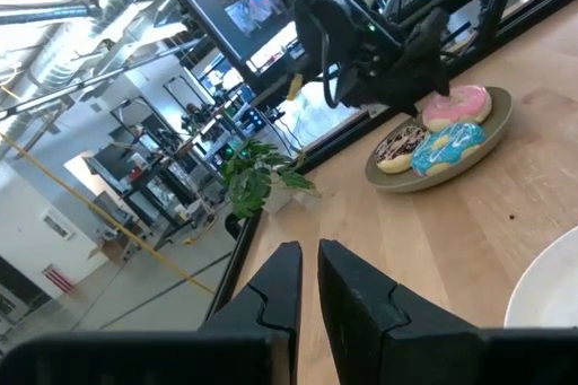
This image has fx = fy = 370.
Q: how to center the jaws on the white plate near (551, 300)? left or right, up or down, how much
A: 164 millimeters to the right, 89 millimeters down
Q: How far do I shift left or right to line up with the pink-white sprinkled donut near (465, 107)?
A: 214 millimeters to the right
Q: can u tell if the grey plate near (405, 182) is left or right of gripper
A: Right
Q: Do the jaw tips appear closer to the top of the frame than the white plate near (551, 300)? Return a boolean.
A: True
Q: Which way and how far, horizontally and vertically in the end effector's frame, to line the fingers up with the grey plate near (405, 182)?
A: 151 millimeters to the right, 92 millimeters down
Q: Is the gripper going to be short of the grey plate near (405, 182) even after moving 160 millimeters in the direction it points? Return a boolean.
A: True
